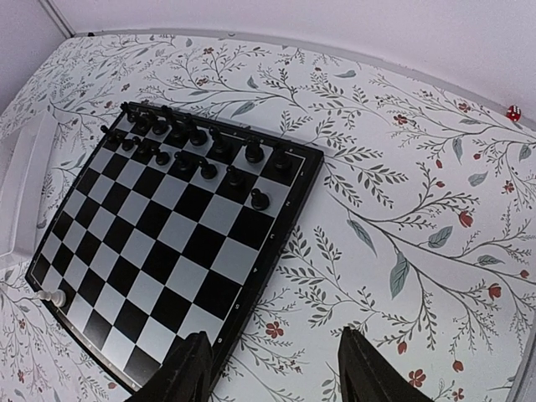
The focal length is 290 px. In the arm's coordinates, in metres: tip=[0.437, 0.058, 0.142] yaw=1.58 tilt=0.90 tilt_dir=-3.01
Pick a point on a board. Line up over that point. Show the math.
Board: pixel (161, 253)
Going straight down, the gripper lands at: (298, 334)
Error right in the image ≈ -0.120 m
Error up in the image ≈ 0.071 m
Image right, in the arm's axes = (cos(yaw), sin(yaw)) = (cos(1.58), sin(1.58)) = (-0.009, 1.000)
Image up, in the arm's axes = (-sin(yaw), cos(yaw)) = (-1.000, -0.009)
Move = error right · image right + error up · image up = -0.120 · (-0.009, 1.000) + 0.071 · (-1.000, -0.009) = (-0.070, -0.121) m
Target = tip + move = (0.437, 0.058) + (-0.070, -0.121) = (0.367, -0.063) m
Length of the move = √((-0.070)² + (-0.121)²) = 0.140 m
Lined up already (within 0.02 m)? 0.140 ≥ 0.02, so no
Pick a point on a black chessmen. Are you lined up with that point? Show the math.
Black chessmen: pixel (260, 198)
Going straight down, the gripper lands at: (298, 334)
Error right in the image ≈ -0.025 m
Error up in the image ≈ 0.112 m
Image right, in the arm's axes = (cos(yaw), sin(yaw)) = (cos(1.58), sin(1.58)) = (-0.009, 1.000)
Image up, in the arm's axes = (-sin(yaw), cos(yaw)) = (-1.000, -0.009)
Move = error right · image right + error up · image up = -0.025 · (-0.009, 1.000) + 0.112 · (-1.000, -0.009) = (-0.112, -0.026) m
Target = tip + move = (0.437, 0.058) + (-0.112, -0.026) = (0.325, 0.032) m
Length of the move = √((-0.112)² + (-0.026)²) = 0.115 m
Lined up (within 0.02 m)? 0.115 ≥ 0.02, so no
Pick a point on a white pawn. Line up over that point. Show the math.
White pawn: pixel (59, 297)
Going straight down, the gripper lands at: (298, 334)
Error right in the image ≈ -0.248 m
Error up in the image ≈ 0.019 m
Image right, in the arm's axes = (cos(yaw), sin(yaw)) = (cos(1.58), sin(1.58)) = (-0.009, 1.000)
Image up, in the arm's axes = (-sin(yaw), cos(yaw)) = (-1.000, -0.009)
Move = error right · image right + error up · image up = -0.248 · (-0.009, 1.000) + 0.019 · (-1.000, -0.009) = (-0.017, -0.248) m
Target = tip + move = (0.437, 0.058) + (-0.017, -0.248) = (0.420, -0.190) m
Length of the move = √((-0.017)² + (-0.248)²) = 0.249 m
Lined up already (within 0.02 m)? 0.249 ≥ 0.02, so no
